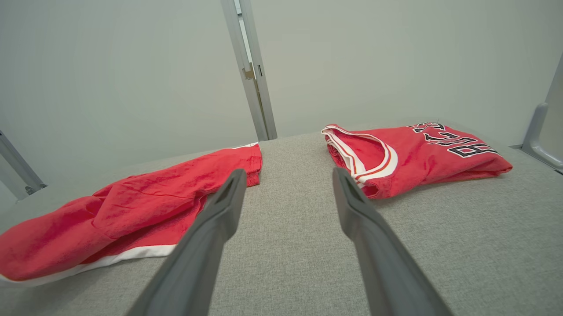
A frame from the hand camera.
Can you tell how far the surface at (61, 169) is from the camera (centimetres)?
87.0 centimeters
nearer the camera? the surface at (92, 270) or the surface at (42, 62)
The surface at (92, 270)
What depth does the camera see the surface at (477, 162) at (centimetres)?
26.6 centimeters
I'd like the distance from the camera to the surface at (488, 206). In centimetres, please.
24.0 centimeters
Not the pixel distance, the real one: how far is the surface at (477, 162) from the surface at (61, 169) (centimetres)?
131.2 centimeters
